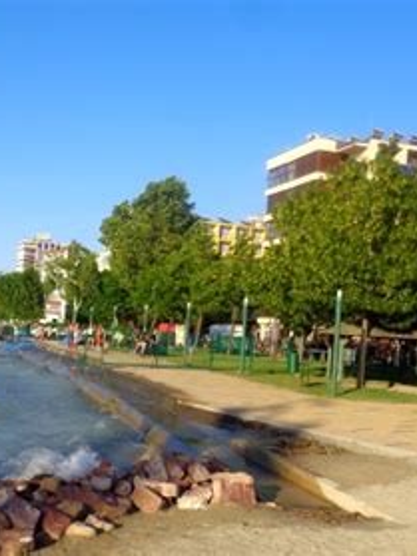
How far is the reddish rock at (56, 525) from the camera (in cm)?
894.5
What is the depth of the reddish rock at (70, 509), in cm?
934.4
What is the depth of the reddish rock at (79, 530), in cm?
884.4
